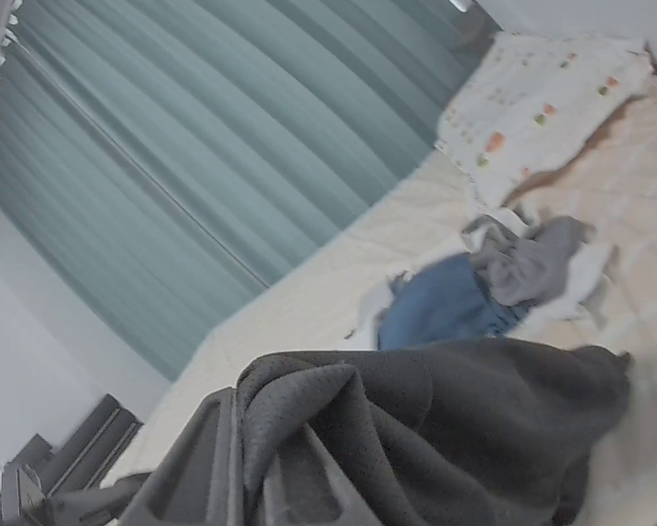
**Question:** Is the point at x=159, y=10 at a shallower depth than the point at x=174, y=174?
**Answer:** yes

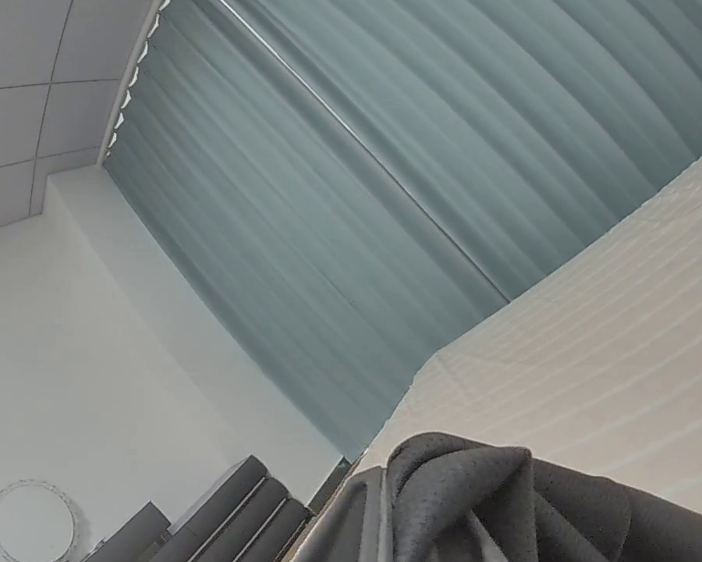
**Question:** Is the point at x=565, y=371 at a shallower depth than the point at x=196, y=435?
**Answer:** yes

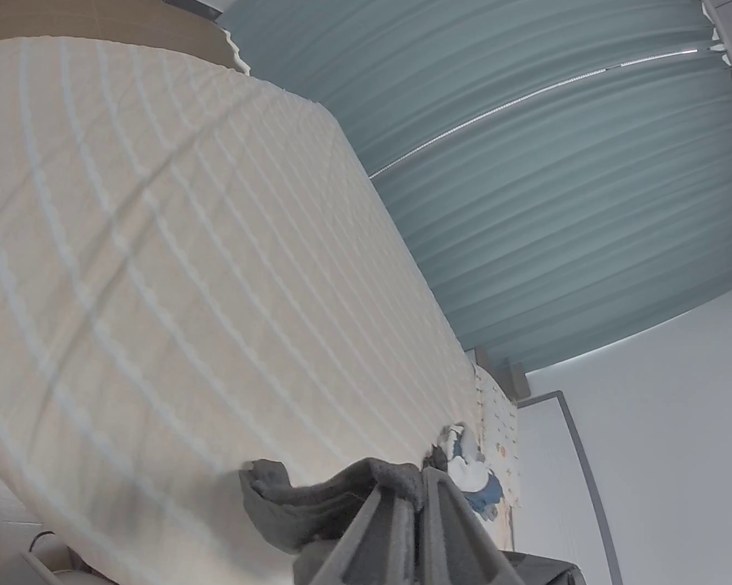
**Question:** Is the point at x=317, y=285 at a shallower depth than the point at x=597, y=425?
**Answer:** yes

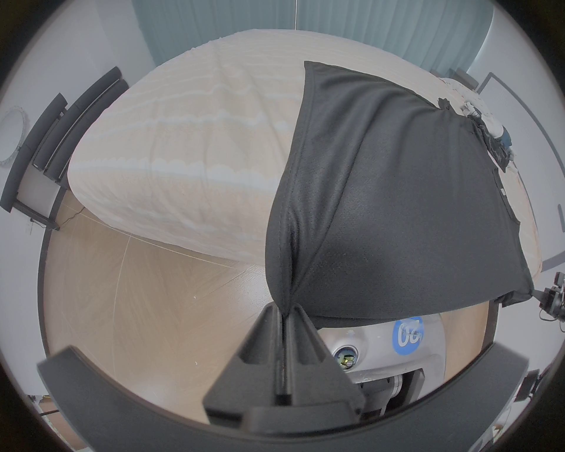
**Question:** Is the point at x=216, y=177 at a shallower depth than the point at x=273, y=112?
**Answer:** yes

